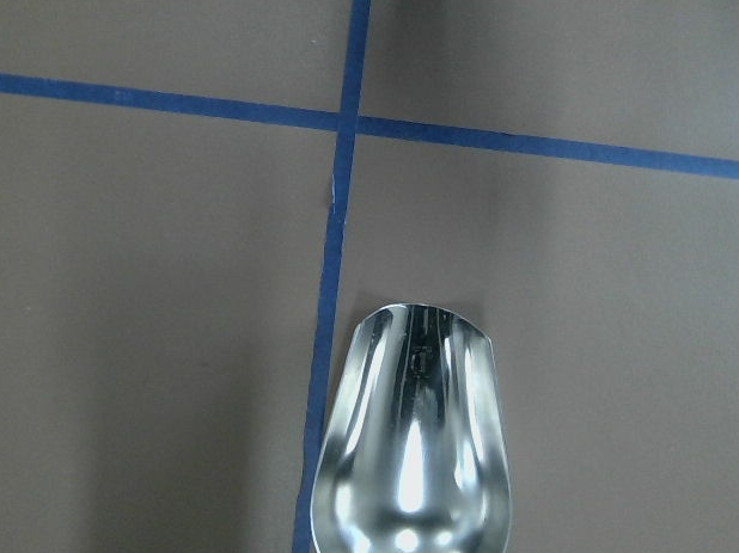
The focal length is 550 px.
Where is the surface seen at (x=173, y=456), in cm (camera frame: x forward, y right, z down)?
(30.3, -10.7, 9.9)

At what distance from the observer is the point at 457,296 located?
12.25 inches

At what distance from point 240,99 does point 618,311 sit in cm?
24.3

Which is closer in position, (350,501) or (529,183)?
(350,501)

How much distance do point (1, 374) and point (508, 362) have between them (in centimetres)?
27.8

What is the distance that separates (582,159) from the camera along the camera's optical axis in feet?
1.031

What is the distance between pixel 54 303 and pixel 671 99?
0.363 meters

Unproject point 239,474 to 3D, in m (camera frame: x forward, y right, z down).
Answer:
(0.305, -0.072, 0.110)

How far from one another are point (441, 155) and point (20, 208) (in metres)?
0.230

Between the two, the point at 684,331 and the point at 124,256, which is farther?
the point at 684,331

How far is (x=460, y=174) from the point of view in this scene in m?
0.310

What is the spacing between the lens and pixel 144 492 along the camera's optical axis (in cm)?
30.2

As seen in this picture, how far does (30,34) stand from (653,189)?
0.354 metres

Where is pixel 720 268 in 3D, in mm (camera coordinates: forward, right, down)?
(321, 203, -5)

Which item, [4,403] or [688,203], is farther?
[688,203]

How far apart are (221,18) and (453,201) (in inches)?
6.36

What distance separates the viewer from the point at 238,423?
30.5 cm

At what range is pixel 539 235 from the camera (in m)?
0.313

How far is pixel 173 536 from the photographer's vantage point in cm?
30.4

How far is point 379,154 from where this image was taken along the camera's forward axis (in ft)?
1.007

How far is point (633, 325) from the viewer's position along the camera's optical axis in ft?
1.042
